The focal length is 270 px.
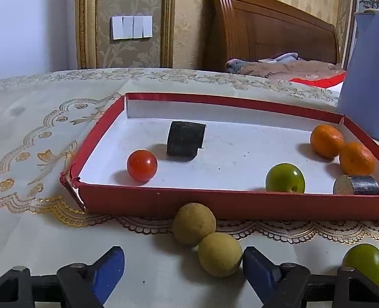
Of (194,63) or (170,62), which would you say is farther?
(194,63)

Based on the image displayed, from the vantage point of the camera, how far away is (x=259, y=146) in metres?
0.301

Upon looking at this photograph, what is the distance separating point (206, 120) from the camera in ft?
1.143

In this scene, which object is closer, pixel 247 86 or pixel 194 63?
pixel 247 86

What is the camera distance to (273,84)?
23.47 inches

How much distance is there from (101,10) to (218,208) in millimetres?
878

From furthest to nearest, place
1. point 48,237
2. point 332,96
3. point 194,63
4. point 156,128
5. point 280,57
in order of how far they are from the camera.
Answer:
point 280,57
point 194,63
point 332,96
point 156,128
point 48,237

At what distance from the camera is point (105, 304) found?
12.7 centimetres

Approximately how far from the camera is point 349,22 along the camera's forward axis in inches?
95.52

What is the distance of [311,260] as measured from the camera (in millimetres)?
164

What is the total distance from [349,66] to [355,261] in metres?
0.419

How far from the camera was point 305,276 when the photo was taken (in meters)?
0.083

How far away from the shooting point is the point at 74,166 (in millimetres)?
191

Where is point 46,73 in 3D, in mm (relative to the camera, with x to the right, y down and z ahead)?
(-367, -220, 607)

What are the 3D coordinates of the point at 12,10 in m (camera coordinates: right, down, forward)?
(-0.572, -0.498, 0.646)

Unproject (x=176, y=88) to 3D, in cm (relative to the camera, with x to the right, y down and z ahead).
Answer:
(-2.4, -12.1, 48.4)

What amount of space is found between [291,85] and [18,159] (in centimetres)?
59.8

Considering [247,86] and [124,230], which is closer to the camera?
[124,230]

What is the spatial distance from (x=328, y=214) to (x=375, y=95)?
0.315 metres

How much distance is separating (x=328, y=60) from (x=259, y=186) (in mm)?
2366

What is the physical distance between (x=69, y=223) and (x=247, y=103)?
26.0 centimetres

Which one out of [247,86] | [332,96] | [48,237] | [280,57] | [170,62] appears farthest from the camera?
[280,57]

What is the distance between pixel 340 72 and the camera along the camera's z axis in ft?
5.351
